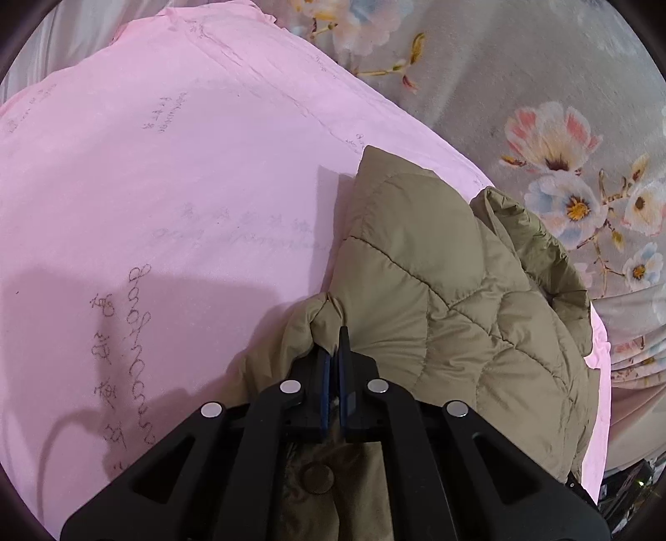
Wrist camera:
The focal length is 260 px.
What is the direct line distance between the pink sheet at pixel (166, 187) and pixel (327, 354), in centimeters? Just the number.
12.3
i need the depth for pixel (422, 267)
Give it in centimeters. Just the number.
13.5
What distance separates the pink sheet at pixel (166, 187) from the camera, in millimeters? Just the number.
117
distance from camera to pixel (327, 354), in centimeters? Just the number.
9.4
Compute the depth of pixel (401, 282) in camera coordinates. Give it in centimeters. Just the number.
13.0
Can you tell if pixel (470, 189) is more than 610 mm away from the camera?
no
